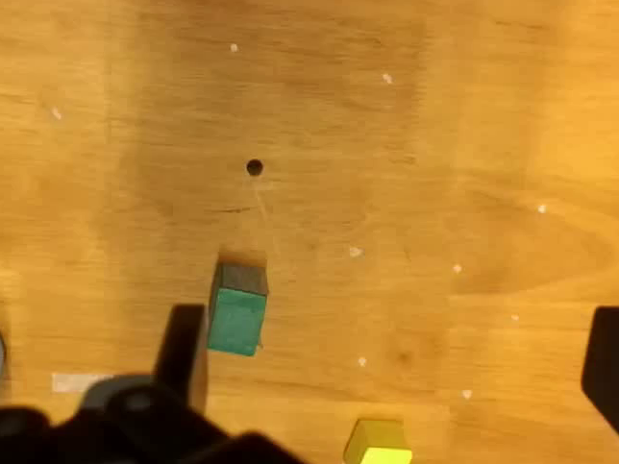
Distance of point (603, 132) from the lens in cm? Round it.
41 cm
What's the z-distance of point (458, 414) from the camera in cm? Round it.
45 cm
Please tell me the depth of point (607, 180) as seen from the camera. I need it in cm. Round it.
41 cm
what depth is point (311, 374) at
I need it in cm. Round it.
43 cm
